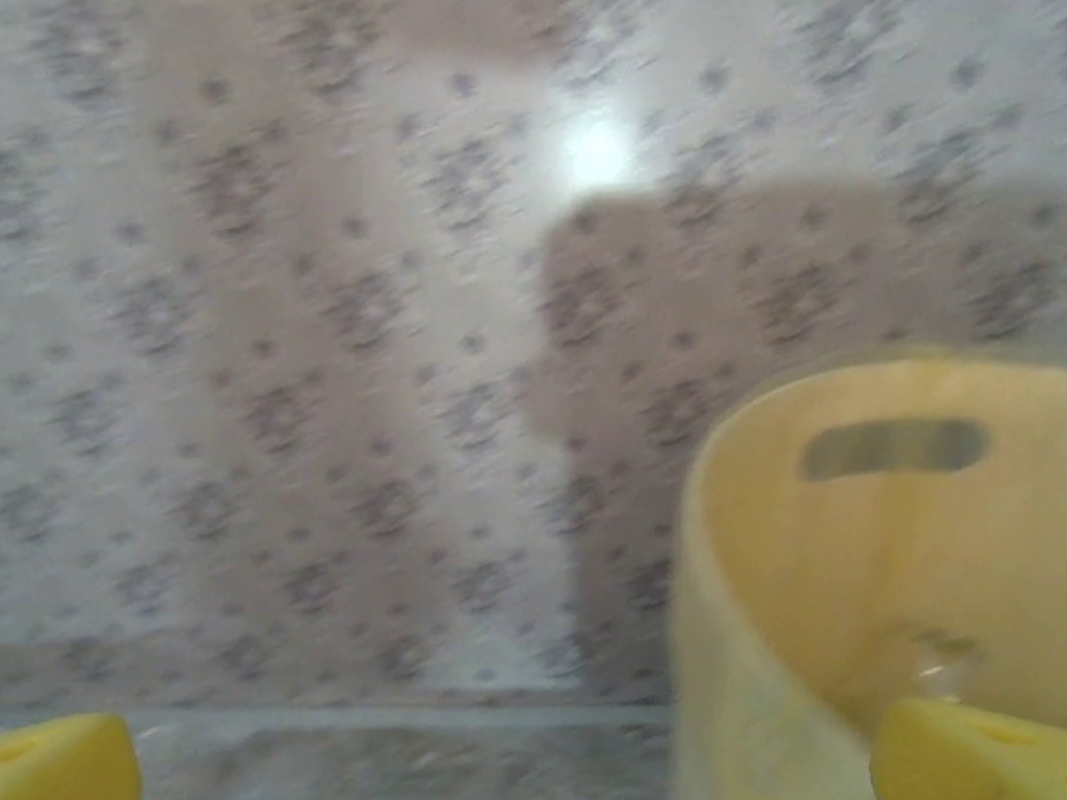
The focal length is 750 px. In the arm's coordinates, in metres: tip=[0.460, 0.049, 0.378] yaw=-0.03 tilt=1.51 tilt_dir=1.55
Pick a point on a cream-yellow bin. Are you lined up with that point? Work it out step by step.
Cream-yellow bin: pixel (898, 510)
Where the gripper would land if lowered straight down: below the image
Gap right in the image: about 0.184 m
Gap up in the image: about 0.232 m
Image right, in the arm's axes = (cos(yaw), sin(yaw)) = (cos(-0.03), sin(-0.03)) = (1.000, -0.030)
Image up, in the arm's axes = (-sin(yaw), cos(yaw)) = (0.030, 1.000)
Move = gap right * image right + gap up * image up = 0.184 * (1.000, -0.030) + 0.232 * (0.030, 1.000) = (0.191, 0.226) m
Goal = tip + move = (0.460, 0.049) + (0.191, 0.226) = (0.651, 0.275) m
Distance to move = sqrt(0.191^2 + 0.226^2) = 0.296 m
Lined up (within 0.02 m)? 0.296 >= 0.02, so no
